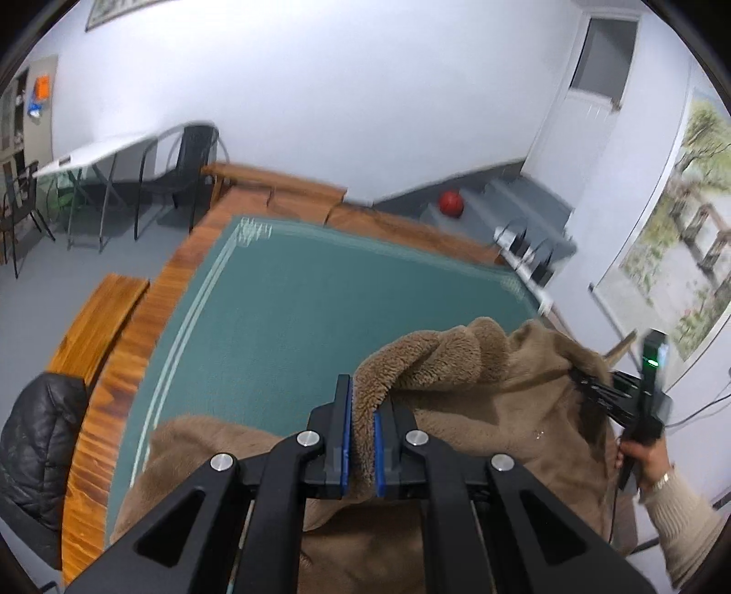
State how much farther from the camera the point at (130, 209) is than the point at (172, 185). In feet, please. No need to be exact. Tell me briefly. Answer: Just about 1 ft.
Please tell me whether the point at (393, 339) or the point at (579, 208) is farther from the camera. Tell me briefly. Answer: The point at (579, 208), by depth.
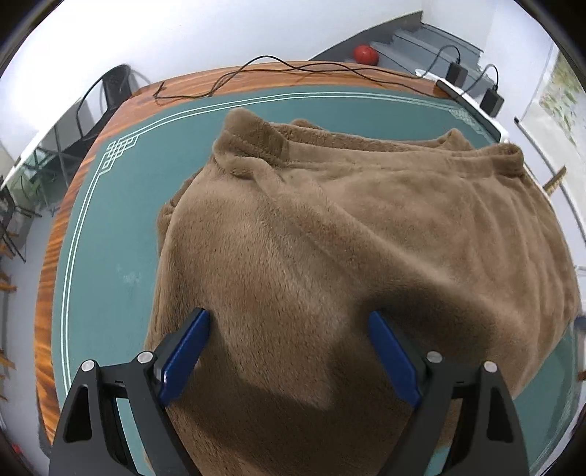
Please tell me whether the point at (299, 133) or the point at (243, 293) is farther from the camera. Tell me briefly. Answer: The point at (299, 133), by depth.
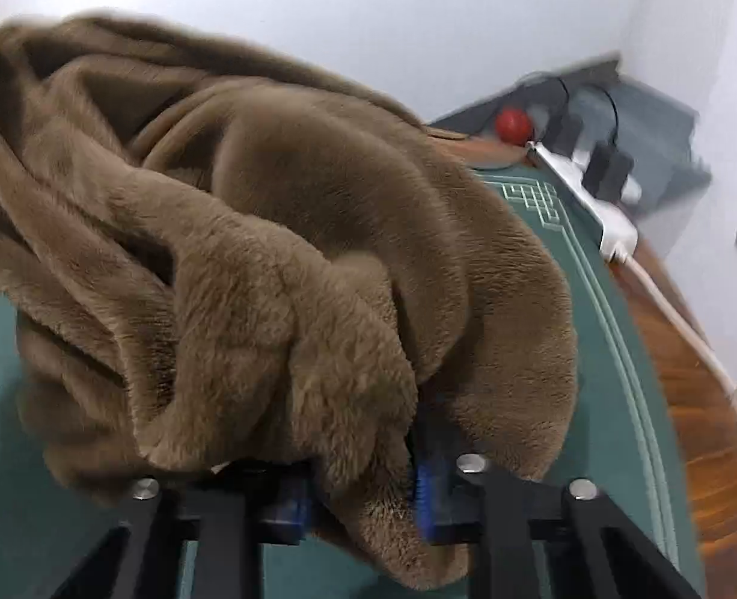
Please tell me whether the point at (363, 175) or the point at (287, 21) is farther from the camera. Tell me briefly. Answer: The point at (287, 21), by depth.
